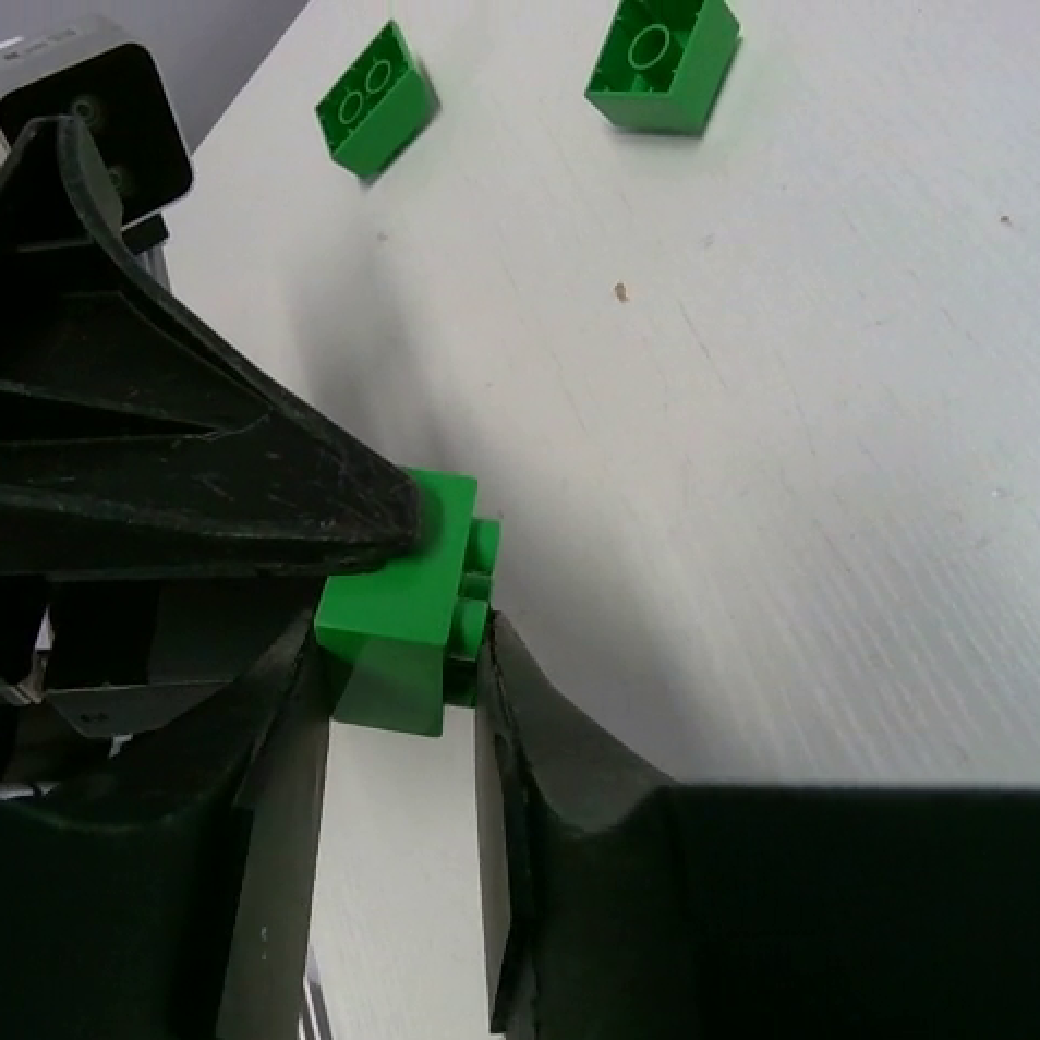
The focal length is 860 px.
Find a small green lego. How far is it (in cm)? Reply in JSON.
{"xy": [668, 49], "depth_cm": 24.2}
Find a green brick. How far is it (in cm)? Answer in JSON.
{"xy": [378, 107], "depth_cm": 32.3}
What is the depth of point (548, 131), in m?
0.29
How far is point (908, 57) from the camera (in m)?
0.22
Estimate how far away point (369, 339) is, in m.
0.34
